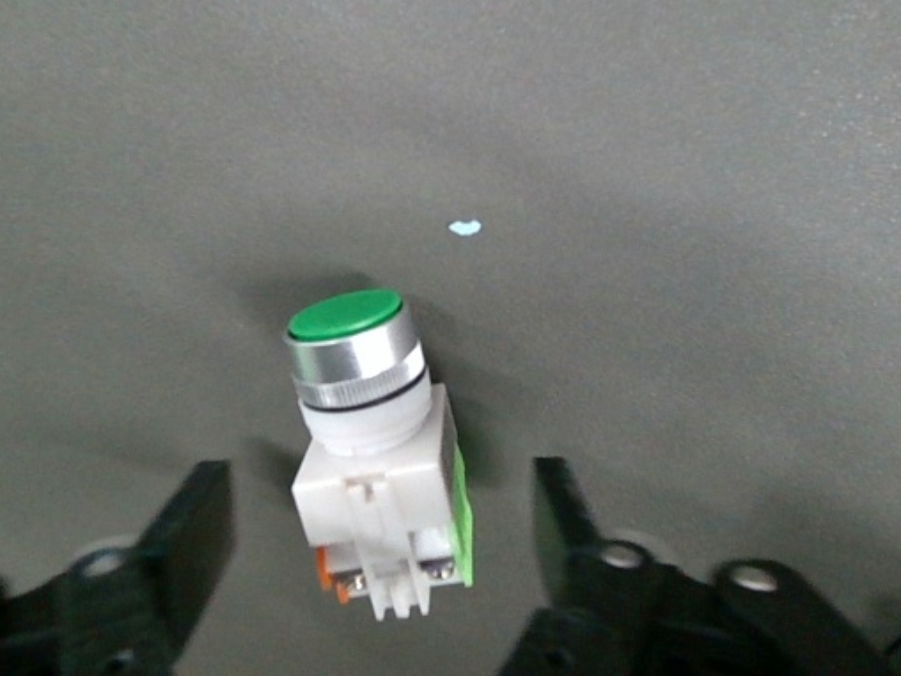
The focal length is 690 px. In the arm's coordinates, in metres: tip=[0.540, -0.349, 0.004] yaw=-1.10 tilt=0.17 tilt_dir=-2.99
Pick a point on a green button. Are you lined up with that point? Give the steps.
Green button: pixel (375, 451)
Going straight down, the gripper lands at: (384, 517)
Offset right in the picture ≈ 0.001 m
Offset up in the picture ≈ 0.029 m
Picture right, in the arm's axes = (cos(yaw), sin(yaw)) = (cos(-1.10), sin(-1.10)) = (0.454, -0.891)
Picture up, in the arm's axes = (-sin(yaw), cos(yaw)) = (0.891, 0.454)
Move = offset right × picture right + offset up × picture up = 0.001 × (0.454, -0.891) + 0.029 × (0.891, 0.454) = (0.026, 0.012) m
Target = tip + move = (0.540, -0.349) + (0.026, 0.012) = (0.566, -0.337) m
Distance to move = √(0.026² + 0.012²) = 0.029 m
Lined up (within 0.02 m)? 0.029 ≥ 0.02, so no
